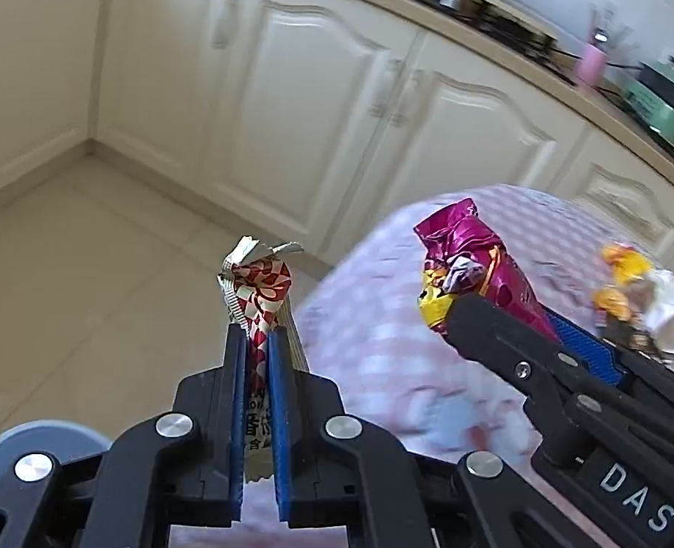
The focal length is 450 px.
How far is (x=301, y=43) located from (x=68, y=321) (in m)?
0.83

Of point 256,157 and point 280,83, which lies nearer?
point 280,83

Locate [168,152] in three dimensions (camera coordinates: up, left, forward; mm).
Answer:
(347, 478, 1201)

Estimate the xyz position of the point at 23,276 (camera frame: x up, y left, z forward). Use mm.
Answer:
(-25, 759, 920)

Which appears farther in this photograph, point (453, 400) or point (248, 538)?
point (248, 538)

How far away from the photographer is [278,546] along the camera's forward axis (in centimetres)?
29.8

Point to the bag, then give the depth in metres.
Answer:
[471,266], 0.158 metres

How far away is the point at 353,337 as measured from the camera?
1.179 ft

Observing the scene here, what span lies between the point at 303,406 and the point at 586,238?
480mm

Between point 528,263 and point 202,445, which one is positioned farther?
point 528,263

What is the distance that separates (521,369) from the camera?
122mm

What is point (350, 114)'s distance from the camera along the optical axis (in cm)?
98.1

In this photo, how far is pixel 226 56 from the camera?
974 millimetres

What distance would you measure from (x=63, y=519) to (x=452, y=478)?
2.76 inches

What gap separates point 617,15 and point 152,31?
1.42 m

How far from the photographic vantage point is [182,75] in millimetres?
1041

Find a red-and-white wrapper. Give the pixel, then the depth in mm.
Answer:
(261, 296), 129 mm

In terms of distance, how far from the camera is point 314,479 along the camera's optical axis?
0.244 feet

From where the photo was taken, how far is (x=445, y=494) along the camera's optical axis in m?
0.07
